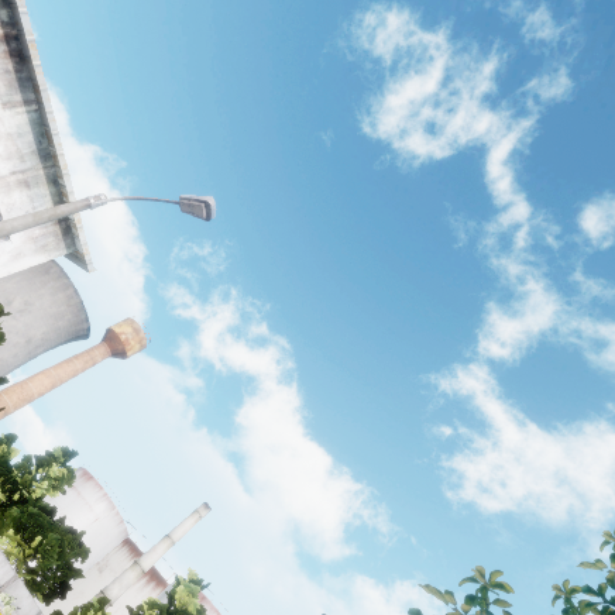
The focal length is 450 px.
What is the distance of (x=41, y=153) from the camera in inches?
503

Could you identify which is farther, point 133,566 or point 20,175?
point 133,566

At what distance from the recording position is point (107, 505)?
62078mm

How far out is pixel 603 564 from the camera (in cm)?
460

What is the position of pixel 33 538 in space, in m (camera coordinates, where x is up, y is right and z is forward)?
(-16.03, -19.12, 29.26)

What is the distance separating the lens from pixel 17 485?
31939 mm

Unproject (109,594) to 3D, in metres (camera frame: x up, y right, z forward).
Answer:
(-34.09, -23.68, 50.49)

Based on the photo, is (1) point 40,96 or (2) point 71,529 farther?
(2) point 71,529

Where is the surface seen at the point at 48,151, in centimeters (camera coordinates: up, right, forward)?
(458, -771, 1292)

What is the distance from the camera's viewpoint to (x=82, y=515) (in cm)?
5984

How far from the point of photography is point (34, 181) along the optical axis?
1289 centimetres

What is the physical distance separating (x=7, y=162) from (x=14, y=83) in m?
2.06

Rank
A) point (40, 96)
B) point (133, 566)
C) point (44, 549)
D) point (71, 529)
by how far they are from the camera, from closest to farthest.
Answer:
point (40, 96), point (44, 549), point (71, 529), point (133, 566)

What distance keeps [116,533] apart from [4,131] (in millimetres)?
66483

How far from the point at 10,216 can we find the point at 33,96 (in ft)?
11.1

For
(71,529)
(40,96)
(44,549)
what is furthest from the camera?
(71,529)

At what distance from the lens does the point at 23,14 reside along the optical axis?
1097 cm

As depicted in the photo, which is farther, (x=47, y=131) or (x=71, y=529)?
(x=71, y=529)

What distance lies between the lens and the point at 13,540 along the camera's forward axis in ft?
96.2

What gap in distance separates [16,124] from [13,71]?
51.7 inches

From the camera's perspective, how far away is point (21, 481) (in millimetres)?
32153

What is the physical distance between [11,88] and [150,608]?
27183 mm

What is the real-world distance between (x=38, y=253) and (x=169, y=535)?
54729mm
